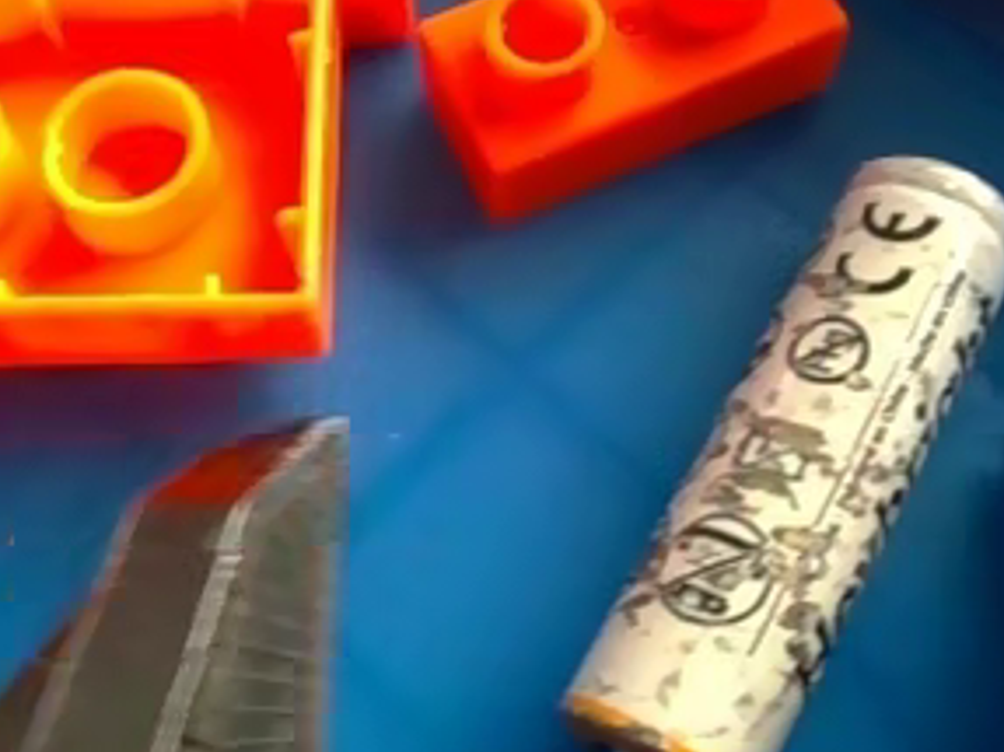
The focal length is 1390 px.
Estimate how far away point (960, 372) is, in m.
0.100
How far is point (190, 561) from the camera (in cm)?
7.6
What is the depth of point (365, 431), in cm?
11.0
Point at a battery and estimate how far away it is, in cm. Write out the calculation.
Position in the image: (795, 477)
Edge pixels: (714, 429), (892, 518)
Apparent span = √((892 − 714)² + (518 − 429)²) = 199 px
Real span ≈ 1.3 cm
Distance from the camera = focal length × real span / apparent span = 1390 × 1.3 / 199 = 9.1 cm
